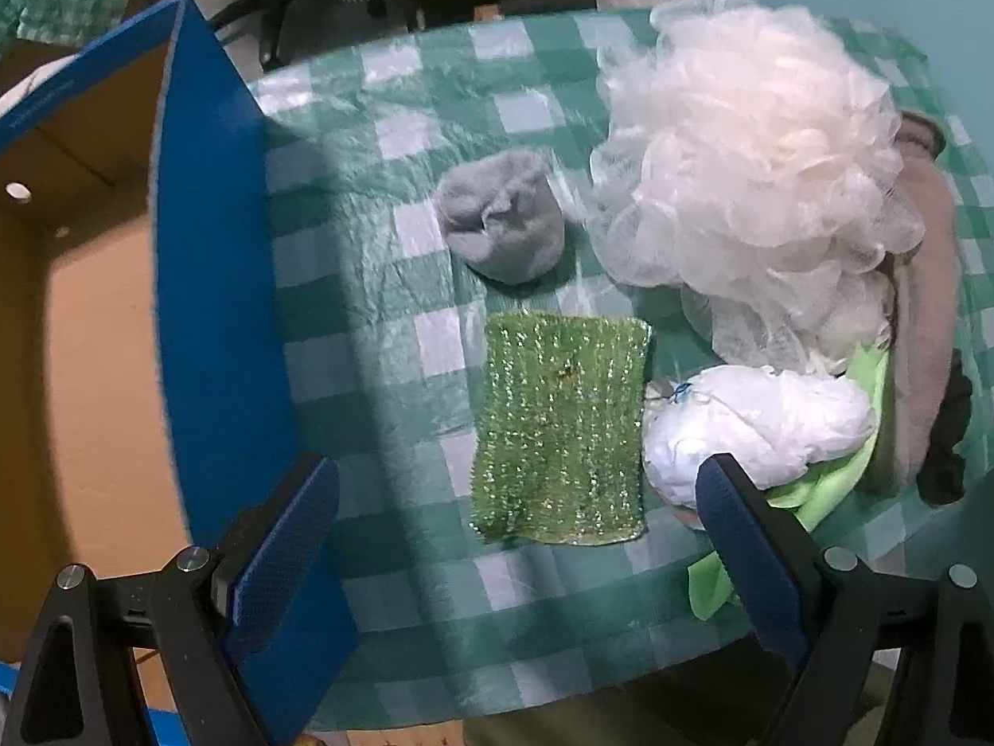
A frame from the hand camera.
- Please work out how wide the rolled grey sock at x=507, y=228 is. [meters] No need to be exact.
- 0.05 meters
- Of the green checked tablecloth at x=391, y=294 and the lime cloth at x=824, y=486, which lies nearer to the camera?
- the lime cloth
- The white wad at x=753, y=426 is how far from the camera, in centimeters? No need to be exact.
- 15 centimeters
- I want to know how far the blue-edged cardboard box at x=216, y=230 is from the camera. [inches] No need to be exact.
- 7 inches
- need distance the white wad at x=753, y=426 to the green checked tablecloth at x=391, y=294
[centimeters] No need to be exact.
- 17 centimeters
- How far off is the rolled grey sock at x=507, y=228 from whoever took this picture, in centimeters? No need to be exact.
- 20 centimeters
